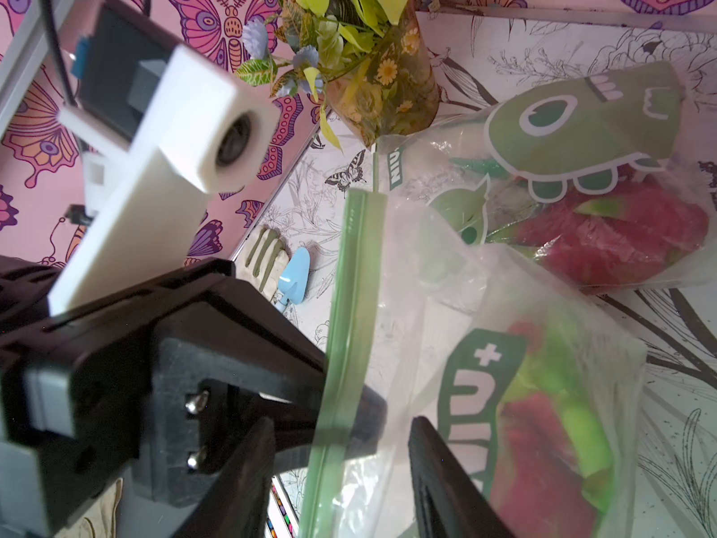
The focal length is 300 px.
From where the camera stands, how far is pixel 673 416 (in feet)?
0.889

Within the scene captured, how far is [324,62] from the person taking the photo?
37.4cm

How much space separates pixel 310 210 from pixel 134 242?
0.478 metres

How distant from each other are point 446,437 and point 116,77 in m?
0.183

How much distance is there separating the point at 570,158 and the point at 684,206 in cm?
8.0

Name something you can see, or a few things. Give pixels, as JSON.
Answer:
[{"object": "zip-top bag", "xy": [421, 279]}]

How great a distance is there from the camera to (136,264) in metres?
0.104

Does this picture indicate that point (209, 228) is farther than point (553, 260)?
Yes

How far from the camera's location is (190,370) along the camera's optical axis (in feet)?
0.303

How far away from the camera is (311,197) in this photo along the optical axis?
0.574 metres

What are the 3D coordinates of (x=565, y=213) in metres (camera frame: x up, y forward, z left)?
(0.044, 0.265, -0.173)

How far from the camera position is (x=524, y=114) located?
0.298 metres

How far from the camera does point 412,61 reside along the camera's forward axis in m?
0.400

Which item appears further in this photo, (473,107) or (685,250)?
(473,107)

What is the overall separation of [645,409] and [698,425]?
1.19 inches

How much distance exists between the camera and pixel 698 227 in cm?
23.4

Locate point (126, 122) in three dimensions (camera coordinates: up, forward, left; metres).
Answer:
(0.039, 0.081, 0.066)

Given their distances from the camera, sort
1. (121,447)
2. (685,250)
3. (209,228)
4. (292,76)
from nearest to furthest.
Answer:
(121,447)
(685,250)
(292,76)
(209,228)
